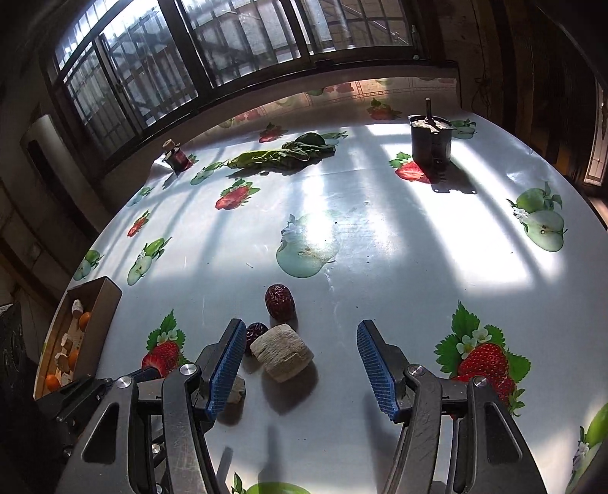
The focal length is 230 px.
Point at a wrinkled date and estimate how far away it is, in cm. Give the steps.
Position in the image: (279, 301)
Edges: (266, 307), (293, 298)
Apparent span = sqrt((293 - 266)^2 + (307 - 298)^2) = 28 px
Real span ≈ 2.1 cm
Distance = focal length * real span / apparent span = 230 * 2.1 / 28 = 17.2 cm
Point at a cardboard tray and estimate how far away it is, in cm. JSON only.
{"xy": [102, 297], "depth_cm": 23.5}
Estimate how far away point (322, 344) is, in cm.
15.9
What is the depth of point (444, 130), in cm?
21.6
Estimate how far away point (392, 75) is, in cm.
78.5
